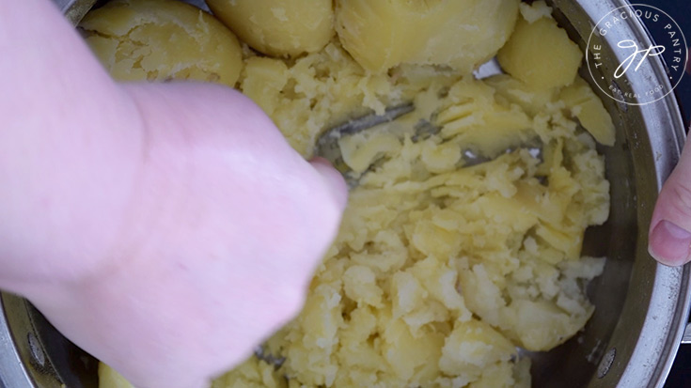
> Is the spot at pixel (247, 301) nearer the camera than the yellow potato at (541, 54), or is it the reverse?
The spot at pixel (247, 301).
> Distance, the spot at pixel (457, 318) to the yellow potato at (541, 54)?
Roughly 10.7 centimetres.
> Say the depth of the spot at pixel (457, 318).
Roughly 37.6 centimetres.
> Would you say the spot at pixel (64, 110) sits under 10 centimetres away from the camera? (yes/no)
No.
